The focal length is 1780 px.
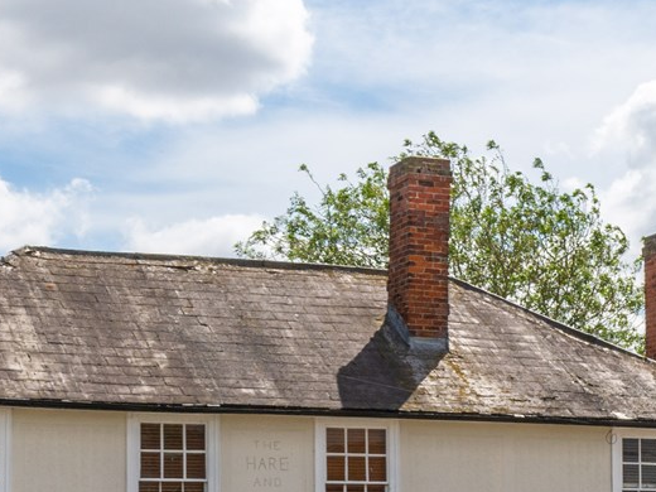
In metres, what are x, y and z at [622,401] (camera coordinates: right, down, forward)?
(4.02, 2.13, 24.04)

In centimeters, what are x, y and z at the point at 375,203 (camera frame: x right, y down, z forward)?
(114, -101, 4281)

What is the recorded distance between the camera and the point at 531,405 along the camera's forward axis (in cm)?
2344

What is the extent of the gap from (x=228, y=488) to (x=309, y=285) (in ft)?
14.1

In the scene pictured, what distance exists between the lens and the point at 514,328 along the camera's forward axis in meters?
25.8

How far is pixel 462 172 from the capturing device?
41.9m

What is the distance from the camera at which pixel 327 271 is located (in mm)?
26226

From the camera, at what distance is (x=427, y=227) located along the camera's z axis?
985 inches

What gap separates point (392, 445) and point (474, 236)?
19120 mm

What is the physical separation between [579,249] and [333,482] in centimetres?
2051

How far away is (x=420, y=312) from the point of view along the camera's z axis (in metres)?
24.8

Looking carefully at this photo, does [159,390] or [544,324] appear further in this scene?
[544,324]

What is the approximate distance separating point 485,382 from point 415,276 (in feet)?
6.67

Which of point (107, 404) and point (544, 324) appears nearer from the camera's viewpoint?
point (107, 404)

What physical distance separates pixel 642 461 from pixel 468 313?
11.5ft

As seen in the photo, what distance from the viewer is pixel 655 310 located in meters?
27.0

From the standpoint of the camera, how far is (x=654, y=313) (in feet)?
88.6

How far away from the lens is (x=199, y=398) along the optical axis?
22.0 metres

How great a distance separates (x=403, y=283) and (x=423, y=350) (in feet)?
3.67

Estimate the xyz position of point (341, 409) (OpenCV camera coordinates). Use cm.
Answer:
(17, 205, 2235)
